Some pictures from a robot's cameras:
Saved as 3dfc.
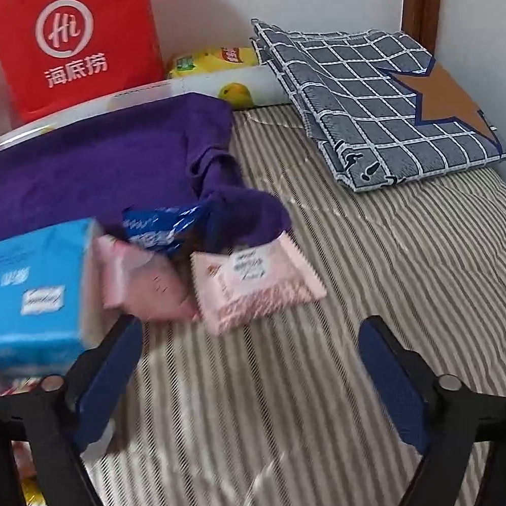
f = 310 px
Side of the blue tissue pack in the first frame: left.
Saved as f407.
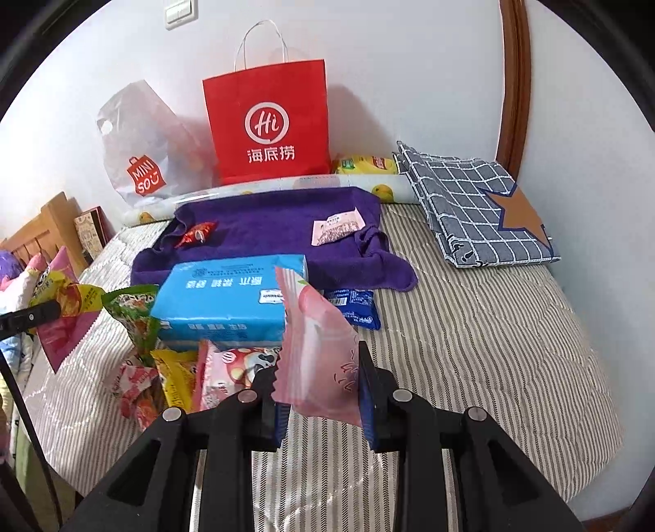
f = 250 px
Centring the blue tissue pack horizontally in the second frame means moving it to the right.
